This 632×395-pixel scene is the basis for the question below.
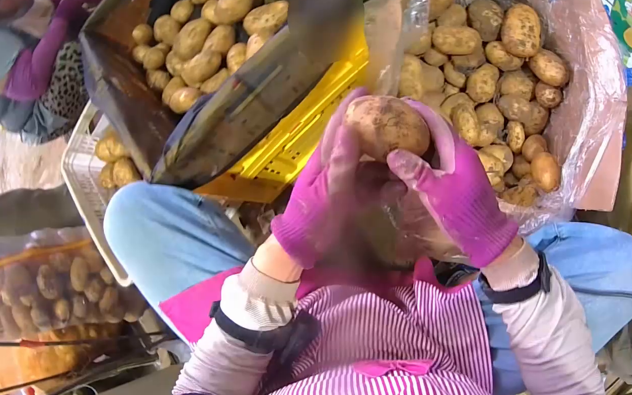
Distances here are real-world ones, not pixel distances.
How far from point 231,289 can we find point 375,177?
0.185 meters

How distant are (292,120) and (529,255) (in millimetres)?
460

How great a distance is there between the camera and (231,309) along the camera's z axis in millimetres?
293

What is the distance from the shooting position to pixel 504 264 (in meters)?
0.233

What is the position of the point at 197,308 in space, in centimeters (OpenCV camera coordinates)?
(-16.0, 14.4, 37.5)

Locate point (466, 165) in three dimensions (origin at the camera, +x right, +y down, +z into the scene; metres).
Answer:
(0.127, -0.030, 0.243)

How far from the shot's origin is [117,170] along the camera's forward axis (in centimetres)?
77.9

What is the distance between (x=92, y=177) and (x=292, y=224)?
0.915m

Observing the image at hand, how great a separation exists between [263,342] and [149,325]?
902 mm

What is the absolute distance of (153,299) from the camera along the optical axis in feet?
1.161

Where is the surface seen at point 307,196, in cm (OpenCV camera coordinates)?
(-0.7, -0.1, 27.0)

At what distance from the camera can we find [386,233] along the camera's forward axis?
2.506 feet

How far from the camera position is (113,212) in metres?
0.347

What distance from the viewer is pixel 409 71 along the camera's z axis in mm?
573

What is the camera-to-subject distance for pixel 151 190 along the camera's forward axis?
1.223ft

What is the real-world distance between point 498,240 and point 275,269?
0.208m

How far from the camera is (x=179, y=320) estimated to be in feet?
1.196
